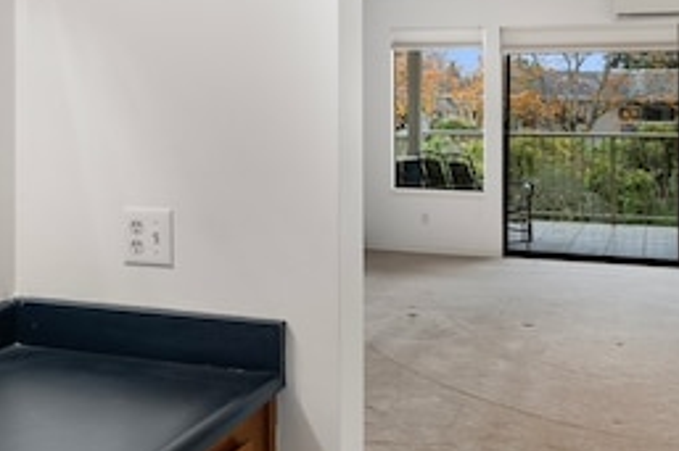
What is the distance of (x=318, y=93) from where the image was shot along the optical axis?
5.11 ft

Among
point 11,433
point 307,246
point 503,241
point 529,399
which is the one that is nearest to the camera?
point 11,433

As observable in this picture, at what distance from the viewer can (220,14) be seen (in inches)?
64.0

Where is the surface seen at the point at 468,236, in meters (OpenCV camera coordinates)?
(1.26, 0.11, 8.64)

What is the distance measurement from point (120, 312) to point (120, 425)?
0.40 meters

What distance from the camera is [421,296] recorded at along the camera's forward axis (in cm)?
668

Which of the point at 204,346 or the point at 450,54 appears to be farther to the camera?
the point at 450,54

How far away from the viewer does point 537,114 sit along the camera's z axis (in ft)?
28.2

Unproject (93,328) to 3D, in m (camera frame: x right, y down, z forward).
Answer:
(-0.47, 0.20, 1.75)

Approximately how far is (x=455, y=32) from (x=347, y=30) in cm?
715

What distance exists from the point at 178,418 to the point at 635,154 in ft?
25.2

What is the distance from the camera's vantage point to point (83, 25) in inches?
68.8

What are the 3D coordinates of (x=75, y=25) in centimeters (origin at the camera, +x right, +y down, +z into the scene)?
(-50, -38, 176)

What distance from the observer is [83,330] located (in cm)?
176

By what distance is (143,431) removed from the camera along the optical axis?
1.32 m

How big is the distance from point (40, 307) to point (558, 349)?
393 centimetres

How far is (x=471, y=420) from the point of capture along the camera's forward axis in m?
4.00

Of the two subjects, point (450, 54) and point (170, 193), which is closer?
point (170, 193)

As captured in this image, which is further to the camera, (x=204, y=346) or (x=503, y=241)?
(x=503, y=241)

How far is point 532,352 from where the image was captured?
16.9 feet

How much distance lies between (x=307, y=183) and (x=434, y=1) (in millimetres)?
7276

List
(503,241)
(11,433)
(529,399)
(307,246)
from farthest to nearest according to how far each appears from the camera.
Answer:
(503,241), (529,399), (307,246), (11,433)

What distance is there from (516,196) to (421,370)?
14.2 ft
